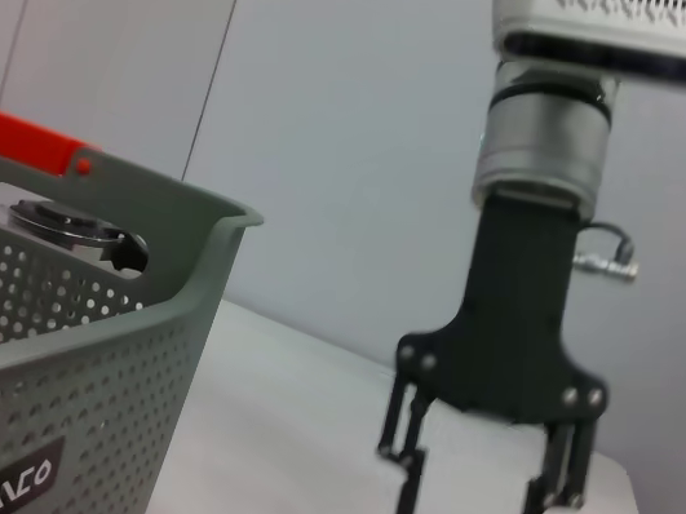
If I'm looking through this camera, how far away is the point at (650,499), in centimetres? Roughly 88.1 cm.
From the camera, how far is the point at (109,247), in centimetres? Roughly 59.3 cm.
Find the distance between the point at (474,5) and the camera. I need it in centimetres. Roughly 88.9 cm.
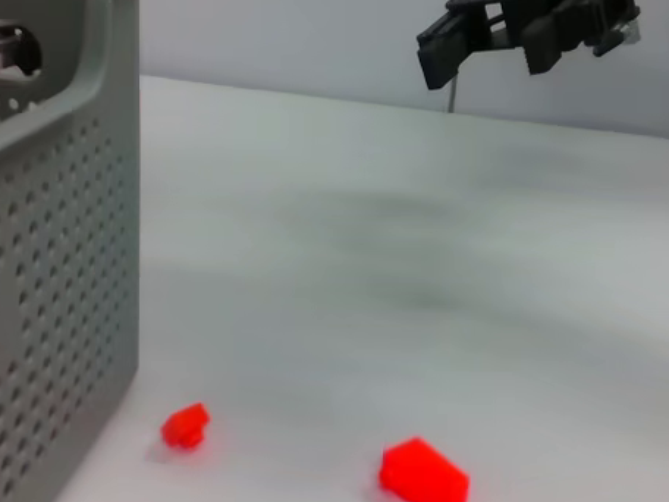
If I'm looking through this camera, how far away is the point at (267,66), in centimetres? Roughly 91.9 cm.
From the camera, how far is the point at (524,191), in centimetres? Roughly 69.7 cm.
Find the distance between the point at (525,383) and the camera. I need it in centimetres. Roughly 44.6 cm.
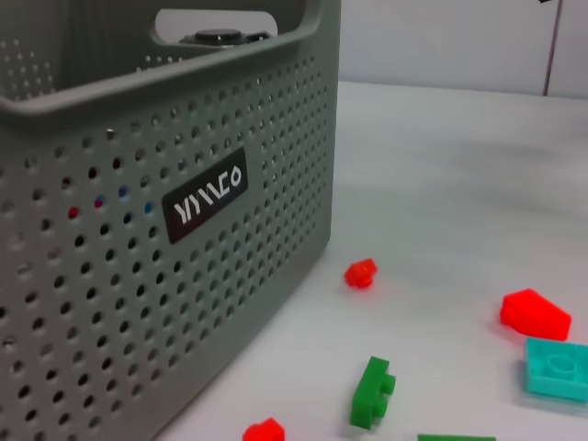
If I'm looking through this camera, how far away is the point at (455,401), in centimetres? Roughly 26.9 cm.
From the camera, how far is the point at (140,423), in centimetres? Roughly 23.1 cm.
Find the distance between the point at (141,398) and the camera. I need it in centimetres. Roughly 22.7 cm.
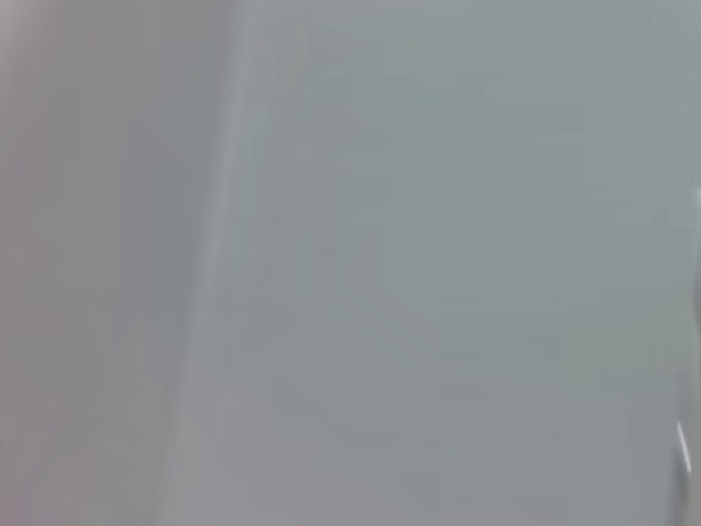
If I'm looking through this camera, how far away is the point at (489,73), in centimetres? Roughly 92.4 cm.
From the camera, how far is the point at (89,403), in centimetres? Roughly 79.6 cm.
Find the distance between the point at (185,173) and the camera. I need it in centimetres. Roughly 86.1 cm.
